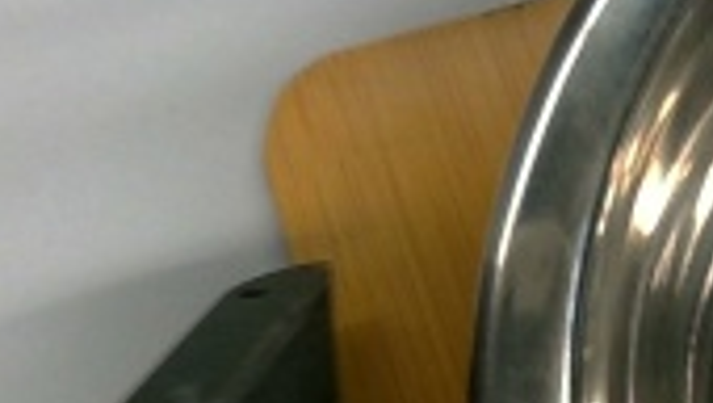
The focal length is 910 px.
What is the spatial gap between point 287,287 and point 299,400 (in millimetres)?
13

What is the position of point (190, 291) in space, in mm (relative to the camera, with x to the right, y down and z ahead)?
(-20, 12, 121)

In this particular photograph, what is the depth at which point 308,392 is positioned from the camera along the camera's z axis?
0.087 meters

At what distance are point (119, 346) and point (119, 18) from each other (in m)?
0.043

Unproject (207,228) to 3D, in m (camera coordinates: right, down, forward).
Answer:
(-0.018, 0.004, 0.122)

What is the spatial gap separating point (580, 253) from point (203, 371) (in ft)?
0.102

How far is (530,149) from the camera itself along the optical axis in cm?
6.6

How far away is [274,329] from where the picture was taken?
82 mm

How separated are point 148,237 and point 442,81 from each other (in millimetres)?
42

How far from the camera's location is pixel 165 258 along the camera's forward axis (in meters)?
0.122

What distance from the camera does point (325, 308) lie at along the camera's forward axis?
0.092 metres

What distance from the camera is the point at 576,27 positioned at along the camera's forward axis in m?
0.066

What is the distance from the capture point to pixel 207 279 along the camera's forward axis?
0.121 metres

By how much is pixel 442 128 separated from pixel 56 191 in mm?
49

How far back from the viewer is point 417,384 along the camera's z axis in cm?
11.2

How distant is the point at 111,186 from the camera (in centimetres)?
12.4

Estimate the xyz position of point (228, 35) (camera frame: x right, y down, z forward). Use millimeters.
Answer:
(-16, -21, 127)

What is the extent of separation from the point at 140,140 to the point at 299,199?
2.2 centimetres
